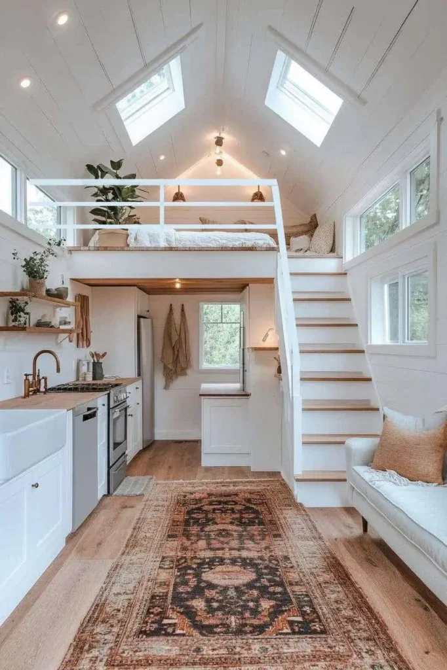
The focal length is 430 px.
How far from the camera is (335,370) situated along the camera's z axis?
425cm

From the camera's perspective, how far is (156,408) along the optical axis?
20.4 ft

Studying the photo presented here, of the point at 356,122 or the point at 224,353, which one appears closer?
the point at 356,122

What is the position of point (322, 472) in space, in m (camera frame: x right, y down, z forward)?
(0.79, 1.11, 3.49)

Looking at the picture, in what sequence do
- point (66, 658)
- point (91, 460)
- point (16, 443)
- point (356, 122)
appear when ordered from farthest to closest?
point (356, 122) > point (91, 460) > point (16, 443) > point (66, 658)

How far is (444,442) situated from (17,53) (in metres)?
3.72

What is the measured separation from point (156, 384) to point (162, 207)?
9.11 feet

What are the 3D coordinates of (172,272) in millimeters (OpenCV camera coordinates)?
(-502, -611, 4242)

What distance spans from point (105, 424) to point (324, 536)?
1985mm

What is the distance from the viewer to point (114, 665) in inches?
68.7

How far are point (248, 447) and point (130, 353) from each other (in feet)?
5.96

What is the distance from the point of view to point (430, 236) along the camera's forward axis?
2996 millimetres

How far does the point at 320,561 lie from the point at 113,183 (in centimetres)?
369

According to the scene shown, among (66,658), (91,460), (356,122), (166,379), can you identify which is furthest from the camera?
(166,379)

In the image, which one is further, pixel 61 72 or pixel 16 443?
pixel 61 72

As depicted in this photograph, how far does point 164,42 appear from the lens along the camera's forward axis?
4.05 metres

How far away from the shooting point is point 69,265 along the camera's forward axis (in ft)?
14.0

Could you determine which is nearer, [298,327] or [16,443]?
[16,443]

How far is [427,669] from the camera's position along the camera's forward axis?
5.64 feet

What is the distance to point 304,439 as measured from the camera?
11.8ft

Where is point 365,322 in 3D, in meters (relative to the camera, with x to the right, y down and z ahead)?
(1.42, -0.13, 4.34)

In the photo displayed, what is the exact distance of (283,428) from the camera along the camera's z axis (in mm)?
4301

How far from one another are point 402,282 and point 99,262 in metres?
2.80
